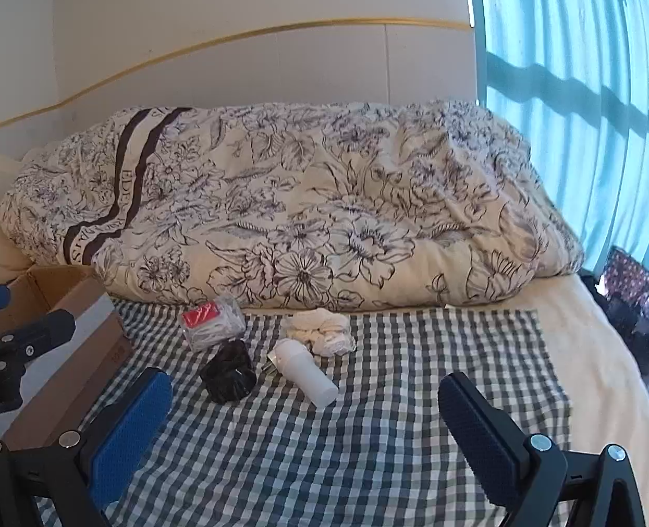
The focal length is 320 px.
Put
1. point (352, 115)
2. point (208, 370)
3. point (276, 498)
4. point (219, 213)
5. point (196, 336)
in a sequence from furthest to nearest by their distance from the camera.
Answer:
point (352, 115), point (219, 213), point (196, 336), point (208, 370), point (276, 498)

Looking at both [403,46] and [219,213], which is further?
[403,46]

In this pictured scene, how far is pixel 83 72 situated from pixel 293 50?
116.8 cm

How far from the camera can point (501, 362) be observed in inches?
13.37

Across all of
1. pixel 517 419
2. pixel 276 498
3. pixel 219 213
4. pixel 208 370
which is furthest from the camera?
pixel 219 213

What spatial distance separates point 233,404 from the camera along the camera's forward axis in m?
0.345

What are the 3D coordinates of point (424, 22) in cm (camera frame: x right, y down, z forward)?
(36.9, -86.6, 87.6)

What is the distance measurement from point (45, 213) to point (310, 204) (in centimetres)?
77.1

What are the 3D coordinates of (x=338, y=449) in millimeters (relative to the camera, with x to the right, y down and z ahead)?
(16, 188, 287)

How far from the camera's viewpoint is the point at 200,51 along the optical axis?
40.73 inches

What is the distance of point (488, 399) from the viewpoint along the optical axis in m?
0.301

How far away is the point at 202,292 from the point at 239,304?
6.4 cm

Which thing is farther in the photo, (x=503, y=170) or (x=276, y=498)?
(x=503, y=170)

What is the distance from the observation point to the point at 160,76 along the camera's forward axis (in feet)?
3.604

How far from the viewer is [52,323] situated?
0.119 m

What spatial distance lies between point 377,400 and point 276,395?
118 millimetres

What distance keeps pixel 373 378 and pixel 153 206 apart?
2.170ft

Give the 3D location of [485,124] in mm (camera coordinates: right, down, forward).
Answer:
(385, -331, 646)

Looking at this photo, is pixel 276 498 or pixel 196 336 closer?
pixel 276 498

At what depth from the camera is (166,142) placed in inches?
29.92

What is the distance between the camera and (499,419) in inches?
2.97

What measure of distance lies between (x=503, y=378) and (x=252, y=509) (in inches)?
12.09

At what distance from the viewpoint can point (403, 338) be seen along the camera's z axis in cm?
40.2
